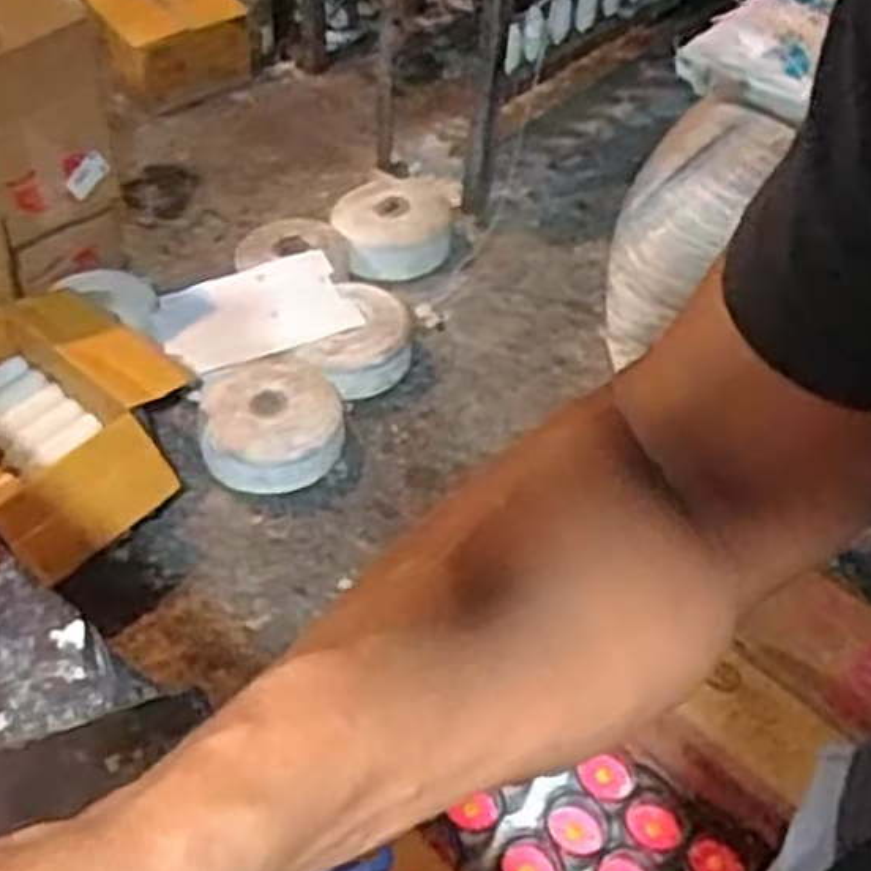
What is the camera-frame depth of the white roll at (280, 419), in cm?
176.4
